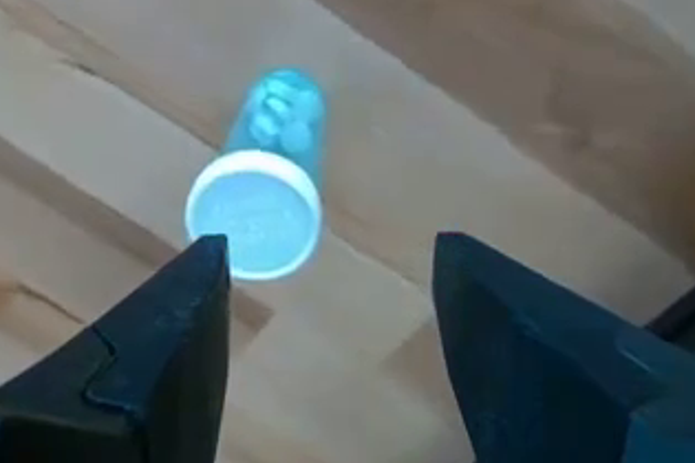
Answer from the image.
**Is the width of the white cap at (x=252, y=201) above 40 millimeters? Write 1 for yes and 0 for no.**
0

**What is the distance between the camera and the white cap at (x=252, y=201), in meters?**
0.138 meters

